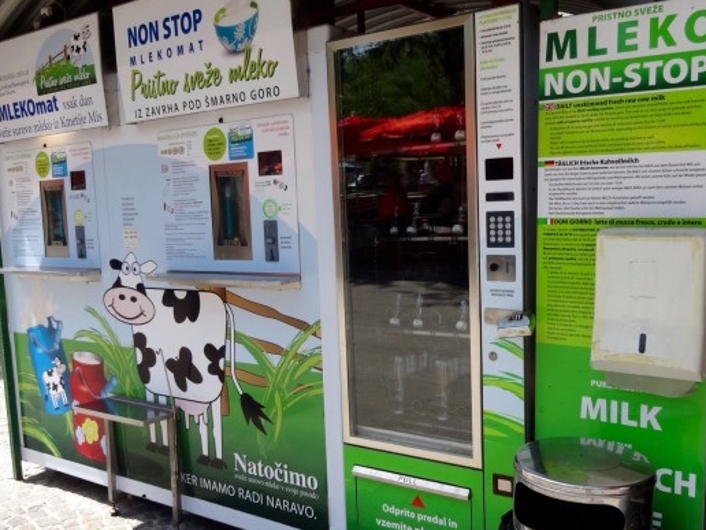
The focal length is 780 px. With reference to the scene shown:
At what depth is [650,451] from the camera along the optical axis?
2987 mm

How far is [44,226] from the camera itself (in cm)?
488

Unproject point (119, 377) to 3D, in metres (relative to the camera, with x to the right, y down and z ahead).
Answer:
(-1.41, 0.68, 4.63)

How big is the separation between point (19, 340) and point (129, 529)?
5.30 ft

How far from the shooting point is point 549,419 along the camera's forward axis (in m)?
3.19

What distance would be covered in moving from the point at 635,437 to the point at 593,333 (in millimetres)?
442

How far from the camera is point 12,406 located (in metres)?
5.27

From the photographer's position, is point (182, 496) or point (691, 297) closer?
point (691, 297)

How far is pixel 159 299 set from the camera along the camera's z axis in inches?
170

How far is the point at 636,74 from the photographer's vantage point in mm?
2902

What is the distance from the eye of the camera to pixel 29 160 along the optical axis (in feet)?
16.0

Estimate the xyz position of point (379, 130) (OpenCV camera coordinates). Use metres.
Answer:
(0.12, -0.59, 3.50)

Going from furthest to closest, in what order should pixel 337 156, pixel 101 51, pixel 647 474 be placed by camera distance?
pixel 101 51, pixel 337 156, pixel 647 474

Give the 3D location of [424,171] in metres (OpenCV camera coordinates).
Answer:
(0.31, -0.41, 3.45)

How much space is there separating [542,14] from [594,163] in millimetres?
657

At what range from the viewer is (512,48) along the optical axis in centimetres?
308

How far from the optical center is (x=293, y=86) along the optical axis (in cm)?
356

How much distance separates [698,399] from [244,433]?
7.28ft

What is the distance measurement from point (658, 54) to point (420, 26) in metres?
0.95

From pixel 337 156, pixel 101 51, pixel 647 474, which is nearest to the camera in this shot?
pixel 647 474

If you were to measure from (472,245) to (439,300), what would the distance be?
1.21 feet

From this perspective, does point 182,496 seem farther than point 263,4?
Yes

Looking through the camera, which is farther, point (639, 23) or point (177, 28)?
point (177, 28)
